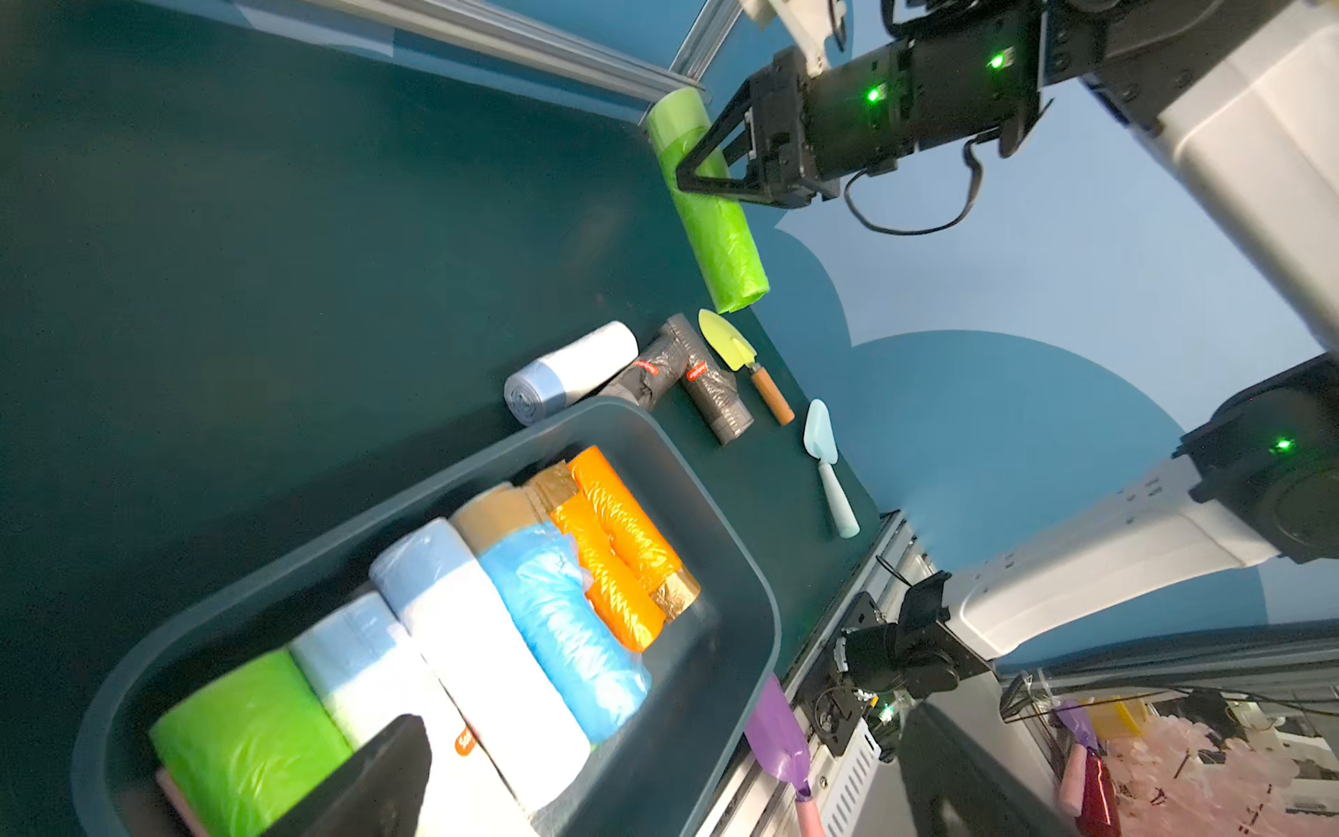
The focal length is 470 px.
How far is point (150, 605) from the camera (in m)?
0.24
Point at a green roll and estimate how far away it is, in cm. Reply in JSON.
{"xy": [248, 742], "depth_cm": 17.8}
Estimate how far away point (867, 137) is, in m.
0.28
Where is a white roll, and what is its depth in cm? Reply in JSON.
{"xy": [434, 585], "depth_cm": 23.9}
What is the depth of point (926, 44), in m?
0.25
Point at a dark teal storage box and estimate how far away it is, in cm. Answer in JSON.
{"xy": [644, 786], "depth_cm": 32.0}
